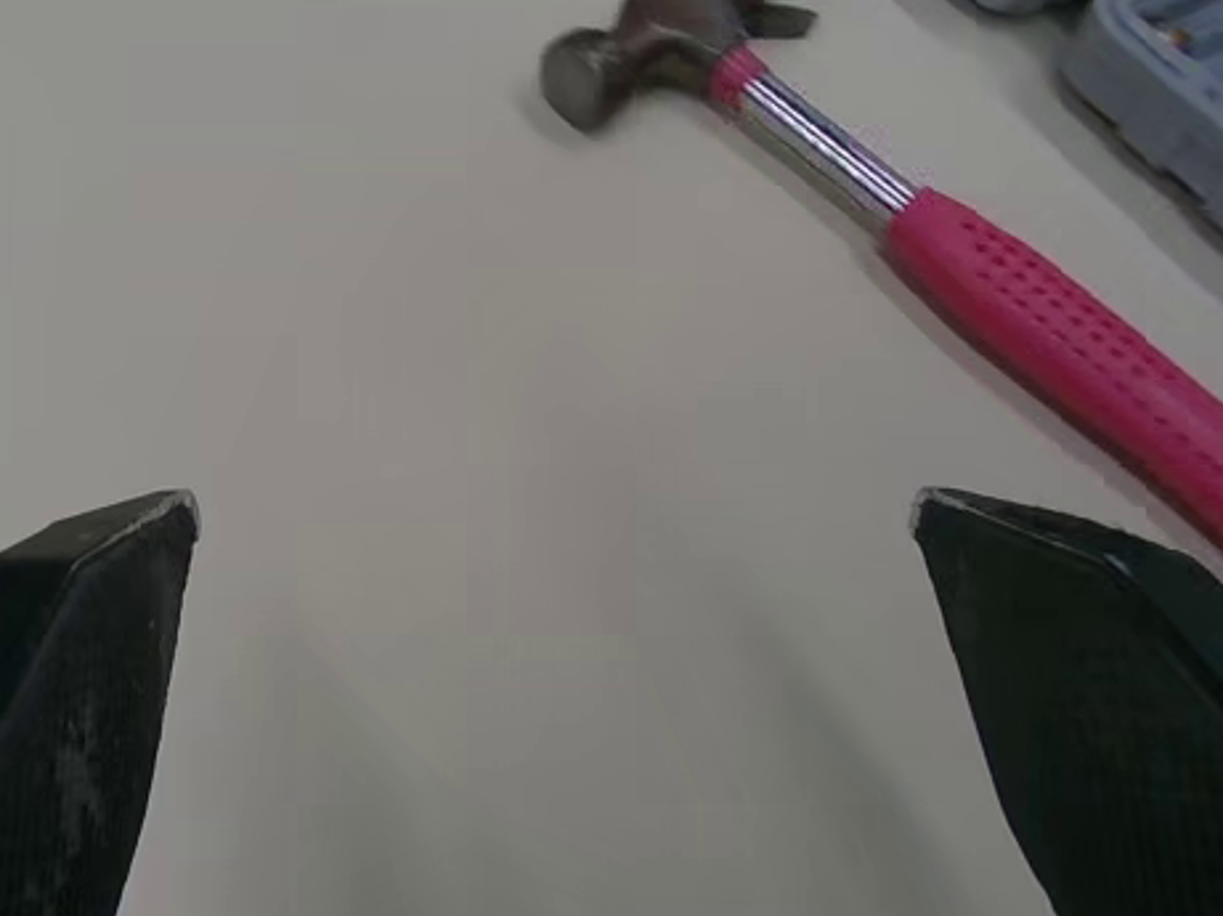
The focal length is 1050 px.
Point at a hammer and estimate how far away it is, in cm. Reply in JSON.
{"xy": [683, 35], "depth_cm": 22.9}
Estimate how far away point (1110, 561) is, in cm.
7.3
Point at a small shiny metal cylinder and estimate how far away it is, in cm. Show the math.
Position in the image: (770, 104)
Edge pixels: (742, 87), (901, 211)
Size in the image = sqrt((901 - 742)^2 + (211 - 87)^2) = 202 px
Actual size: about 4.4 cm
Depth = focal length * actual size / size in the image = 1050 * 4.4 / 202 = 22.9 cm
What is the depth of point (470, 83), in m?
0.233
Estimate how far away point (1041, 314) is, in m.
0.205
